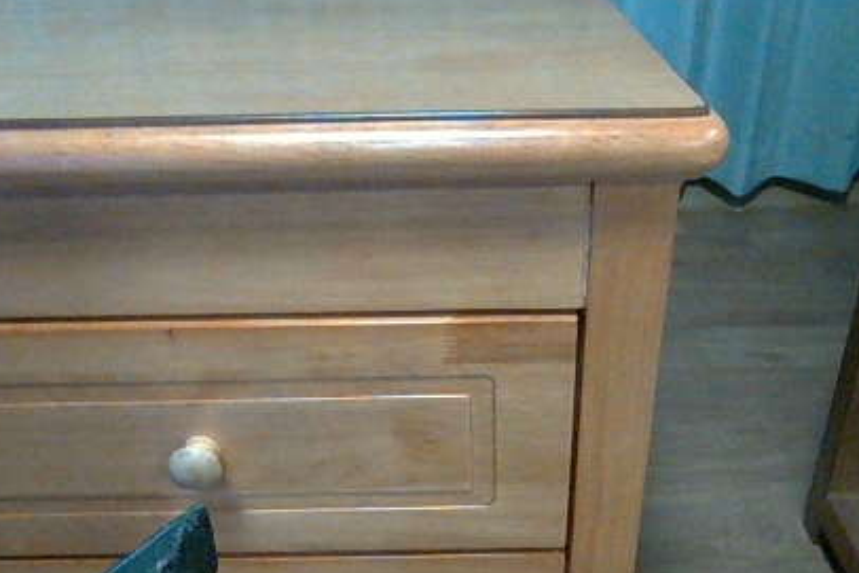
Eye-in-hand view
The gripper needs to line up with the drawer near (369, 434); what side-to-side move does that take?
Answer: Left by 6.1 centimeters.
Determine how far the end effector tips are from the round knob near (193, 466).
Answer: ~34.0 centimeters.
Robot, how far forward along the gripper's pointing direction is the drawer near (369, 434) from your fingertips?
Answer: ~26.0 centimeters.
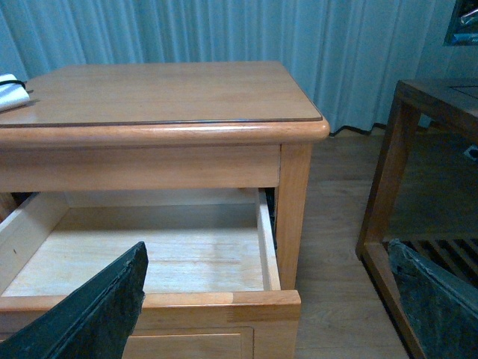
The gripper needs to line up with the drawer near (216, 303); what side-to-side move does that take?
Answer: Left by 2.6 centimeters.
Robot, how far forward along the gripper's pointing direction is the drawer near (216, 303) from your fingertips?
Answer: ~8.2 centimeters.
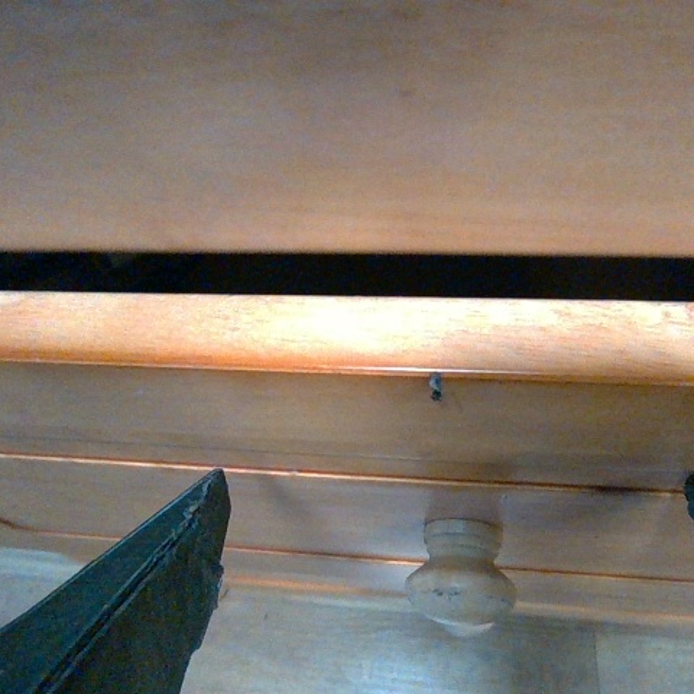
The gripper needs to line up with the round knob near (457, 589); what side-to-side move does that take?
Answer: Right by 0.3 centimeters.
